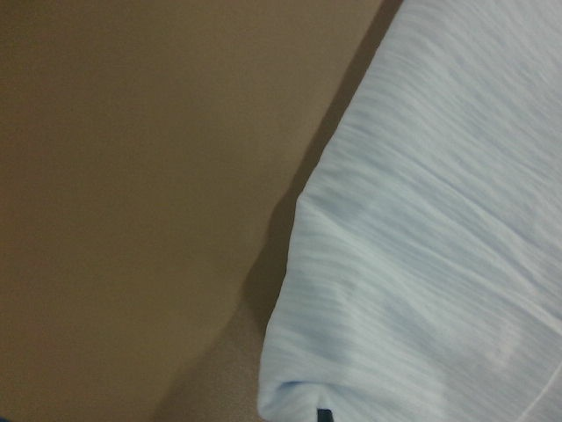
Looking at this photo, what's the depth of pixel (364, 238) (centimetres)? Tell me briefly.
Answer: It's 17.7 centimetres away.
Looking at this photo, what's the depth of pixel (245, 192) (centimetres)? Tell me briefly.
Answer: It's 17.5 centimetres away.
Looking at this photo, what's the depth of pixel (201, 90) (centimetres)? Tell me briefly.
Answer: It's 16.7 centimetres away.
Looking at this photo, what's the depth of pixel (426, 329) (centimetres)? Tell me briefly.
Answer: It's 19.0 centimetres away.
